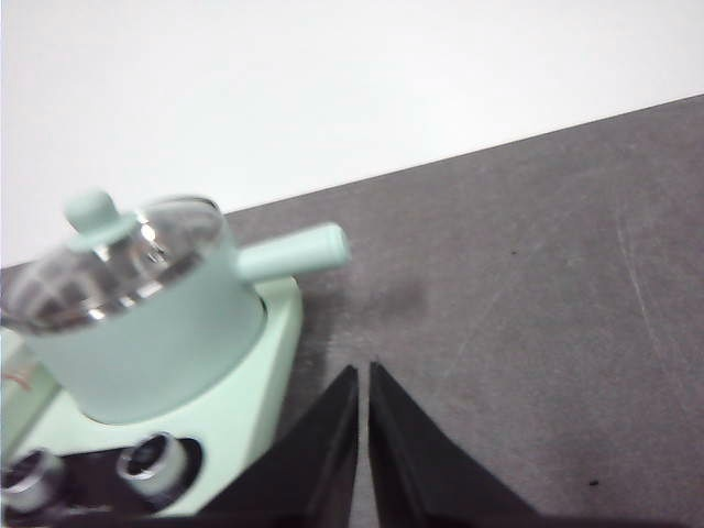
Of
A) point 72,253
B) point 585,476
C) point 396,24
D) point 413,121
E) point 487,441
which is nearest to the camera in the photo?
point 585,476

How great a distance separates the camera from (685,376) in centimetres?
30.9

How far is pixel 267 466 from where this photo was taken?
0.254ft

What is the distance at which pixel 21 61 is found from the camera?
69.5cm

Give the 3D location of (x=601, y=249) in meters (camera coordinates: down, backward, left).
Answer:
(-0.012, -0.442, -0.213)

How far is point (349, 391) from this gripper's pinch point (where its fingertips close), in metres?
0.02

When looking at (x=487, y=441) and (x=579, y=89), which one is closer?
(x=487, y=441)

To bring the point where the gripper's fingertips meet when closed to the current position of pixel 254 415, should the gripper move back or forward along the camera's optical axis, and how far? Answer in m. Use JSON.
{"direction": "forward", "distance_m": 0.186}

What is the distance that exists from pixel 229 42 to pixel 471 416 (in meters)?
0.58

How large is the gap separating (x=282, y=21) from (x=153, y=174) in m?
0.31

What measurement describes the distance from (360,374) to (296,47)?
1.558 ft

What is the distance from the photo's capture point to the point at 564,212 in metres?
0.51

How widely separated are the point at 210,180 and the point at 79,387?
49.6 centimetres

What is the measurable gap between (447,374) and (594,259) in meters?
0.18

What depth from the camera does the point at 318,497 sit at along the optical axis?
0.07m

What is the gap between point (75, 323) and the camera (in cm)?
29.4

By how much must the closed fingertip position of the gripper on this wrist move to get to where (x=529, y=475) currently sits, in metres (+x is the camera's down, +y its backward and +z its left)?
(0.093, -0.162, -0.095)

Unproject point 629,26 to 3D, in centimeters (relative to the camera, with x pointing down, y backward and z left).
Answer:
(-29.6, -62.5, -33.8)

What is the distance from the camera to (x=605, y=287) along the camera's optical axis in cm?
39.8

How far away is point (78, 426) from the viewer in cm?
34.6

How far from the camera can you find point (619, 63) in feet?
2.13

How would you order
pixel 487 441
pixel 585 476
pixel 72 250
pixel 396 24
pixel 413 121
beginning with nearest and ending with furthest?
pixel 585 476
pixel 487 441
pixel 72 250
pixel 396 24
pixel 413 121

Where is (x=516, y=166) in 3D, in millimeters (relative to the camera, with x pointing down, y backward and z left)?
(-122, -635, -199)

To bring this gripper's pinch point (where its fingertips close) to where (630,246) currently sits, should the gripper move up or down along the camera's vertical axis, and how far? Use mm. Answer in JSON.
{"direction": "up", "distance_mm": 43}

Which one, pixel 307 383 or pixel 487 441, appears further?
pixel 307 383

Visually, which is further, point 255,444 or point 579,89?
point 579,89

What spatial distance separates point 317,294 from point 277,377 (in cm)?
16.5
